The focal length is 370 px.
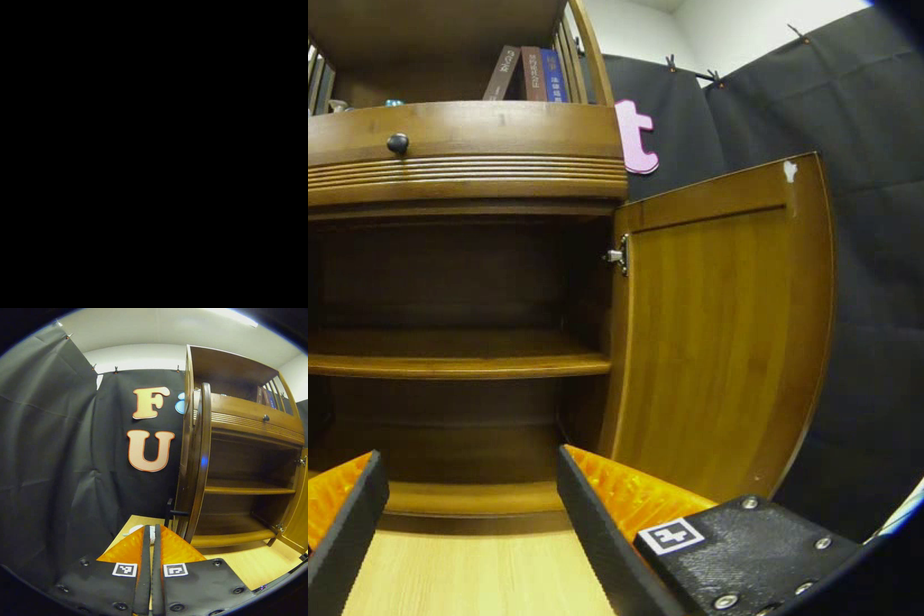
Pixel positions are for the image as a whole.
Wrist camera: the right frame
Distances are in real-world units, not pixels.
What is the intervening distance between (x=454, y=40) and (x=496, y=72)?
21.5 cm

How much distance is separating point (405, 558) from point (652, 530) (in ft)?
2.055

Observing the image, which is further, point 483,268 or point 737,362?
point 483,268

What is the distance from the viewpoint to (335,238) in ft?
2.140

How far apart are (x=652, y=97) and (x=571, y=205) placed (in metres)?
1.068

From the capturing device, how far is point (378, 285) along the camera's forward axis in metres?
0.712

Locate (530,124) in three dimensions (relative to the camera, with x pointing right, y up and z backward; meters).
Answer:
(-0.092, 0.274, -0.414)

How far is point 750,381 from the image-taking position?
287 mm

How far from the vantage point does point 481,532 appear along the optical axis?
20.66 inches

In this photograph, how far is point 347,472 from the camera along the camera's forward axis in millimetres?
96

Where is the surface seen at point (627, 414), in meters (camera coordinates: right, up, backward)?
(0.025, -0.166, -0.493)

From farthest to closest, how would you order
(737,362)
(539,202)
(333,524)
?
(539,202), (737,362), (333,524)

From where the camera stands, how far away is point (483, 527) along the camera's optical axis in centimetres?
52.8

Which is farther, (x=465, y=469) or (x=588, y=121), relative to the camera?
(x=465, y=469)

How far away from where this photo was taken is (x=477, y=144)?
38.7 centimetres

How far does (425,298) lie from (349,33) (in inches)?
31.01

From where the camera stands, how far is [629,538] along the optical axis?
8.8cm
